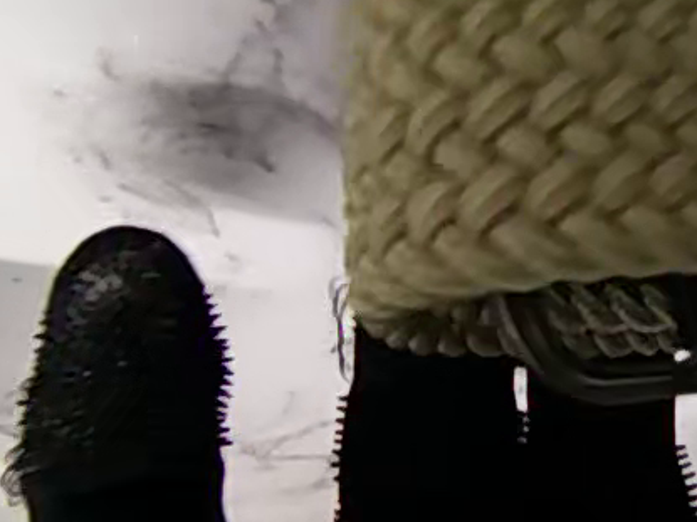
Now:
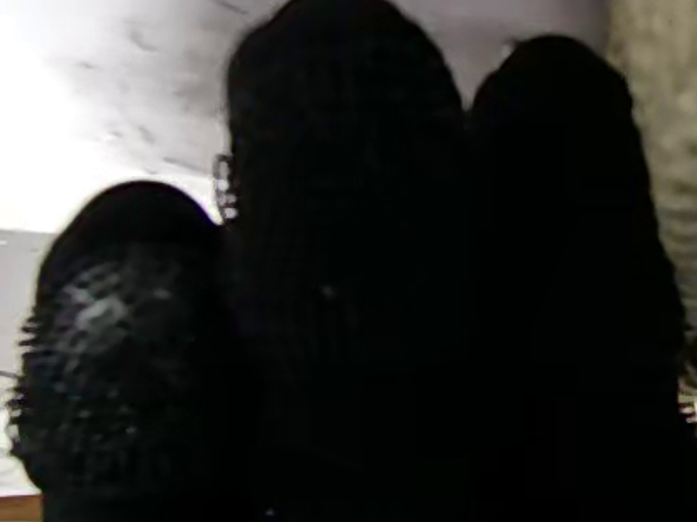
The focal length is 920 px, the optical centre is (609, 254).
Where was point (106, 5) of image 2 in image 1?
[83, 39]
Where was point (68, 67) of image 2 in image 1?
[40, 95]
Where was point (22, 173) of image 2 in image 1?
out of view
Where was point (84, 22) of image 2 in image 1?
[61, 53]
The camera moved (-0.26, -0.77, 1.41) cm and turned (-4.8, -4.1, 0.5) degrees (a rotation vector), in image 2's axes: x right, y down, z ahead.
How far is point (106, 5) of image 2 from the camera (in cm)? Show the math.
In image 1: (83, 39)
Lens distortion: small
Without the rotation = (83, 39) rotated by (4.8, 4.1, -0.5) degrees = (154, -30)
Disparity in x = 154 - 106 = 48 px
Pixels from centre = 154 - 609 = -455 px
Depth = (focal length · move right - pixels from centre · move ahead) / disparity = (920 · (-0.26) - (-455) · 1.41) / 48 = (-239.2 - (-641.55)) / 48 = 402.35 / 48 = 8.4 cm
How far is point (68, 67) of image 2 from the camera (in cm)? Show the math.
In image 1: (40, 95)
Lens distortion: small
Without the rotation = (40, 95) rotated by (4.8, 4.1, -0.5) degrees = (117, 27)
Disparity in x = 117 - 68 = 49 px
Pixels from centre = 117 - 609 = -492 px
Depth = (focal length · move right - pixels from centre · move ahead) / disparity = (920 · (-0.26) - (-492) · 1.41) / 49 = (-239.2 - (-693.72)) / 49 = 454.52 / 49 = 9.3 cm
